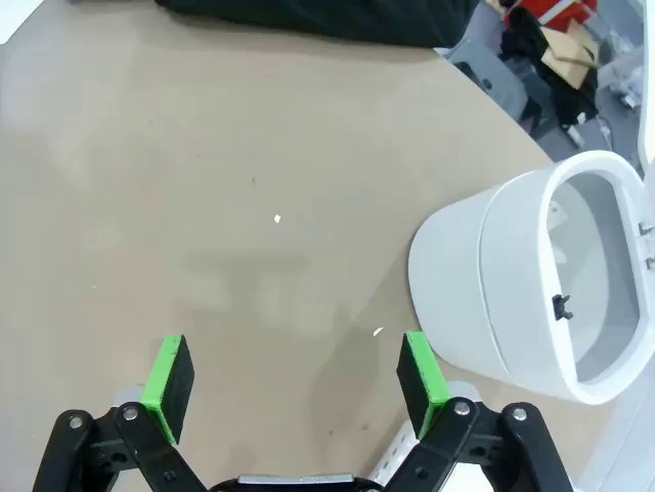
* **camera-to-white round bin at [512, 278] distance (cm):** 16.1
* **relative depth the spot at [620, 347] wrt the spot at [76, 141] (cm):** -4.3
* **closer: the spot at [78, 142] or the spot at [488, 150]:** spot at [78, 142]
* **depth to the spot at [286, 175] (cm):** 25.7
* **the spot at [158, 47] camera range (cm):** 24.1
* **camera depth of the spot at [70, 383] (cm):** 20.7
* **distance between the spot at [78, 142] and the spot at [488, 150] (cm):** 33.7
